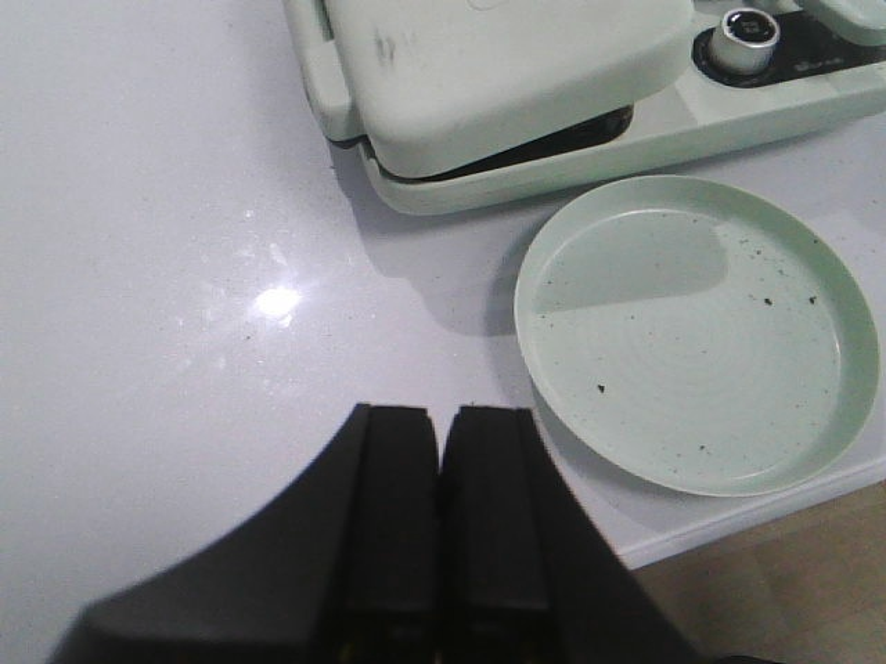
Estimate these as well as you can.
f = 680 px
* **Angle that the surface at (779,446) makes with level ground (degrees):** 1
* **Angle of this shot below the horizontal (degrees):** 64
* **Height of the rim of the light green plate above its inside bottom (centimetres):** 1.5
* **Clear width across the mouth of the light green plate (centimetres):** 16.9
